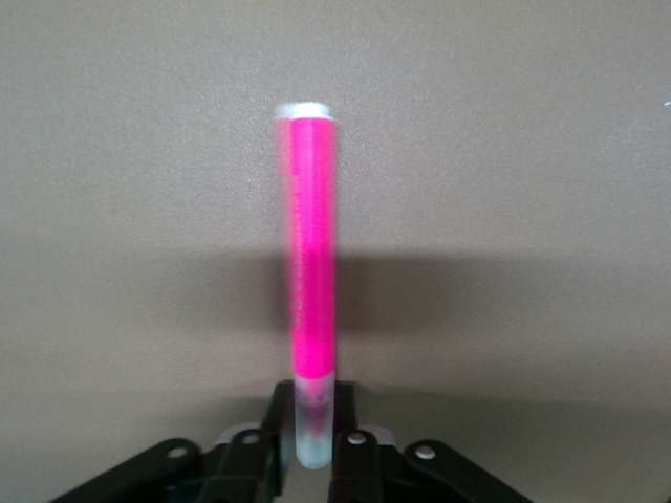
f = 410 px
**Question:** How much distance lies between the point at <237, 266> and the point at <406, 132>, point to point?
Options: 8.1 cm | 3.9 cm | 0.9 cm | 1.8 cm
**Answer:** 8.1 cm

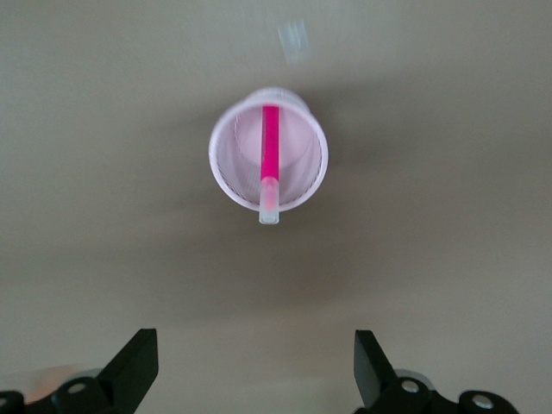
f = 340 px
**Question:** How much distance lies between the point at <354, 249> and the point at <395, 303>, point to point?
Options: 2.3 cm | 10.2 cm | 6.2 cm | 3.8 cm
**Answer:** 10.2 cm

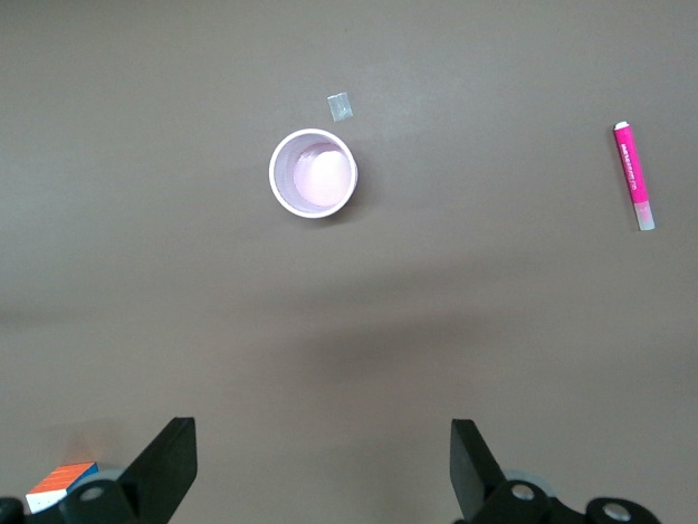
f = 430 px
**Question:** How much distance lies between the point at <16, 425> and the point at <581, 64>, point to point?
Options: 45.2 cm | 90.8 cm | 182.4 cm
**Answer:** 90.8 cm

